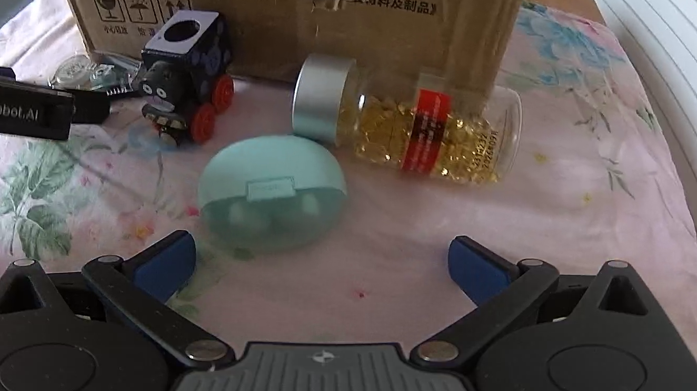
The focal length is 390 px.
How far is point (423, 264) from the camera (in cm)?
14.8
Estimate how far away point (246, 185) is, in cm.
14.7
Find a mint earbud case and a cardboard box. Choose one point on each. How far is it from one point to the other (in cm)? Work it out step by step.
Mint earbud case: pixel (274, 191), depth ≈ 14.5 cm
Cardboard box: pixel (284, 12), depth ≈ 17.3 cm
Gap across the image ≈ 7.8 cm
Depth gap = 17.3 - 14.5 = 2.8 cm
Straight-line distance = √(gap across the image² + depth gap²) = √(7.8² + 2.8²) = 8.3 cm
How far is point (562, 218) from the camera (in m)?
0.16
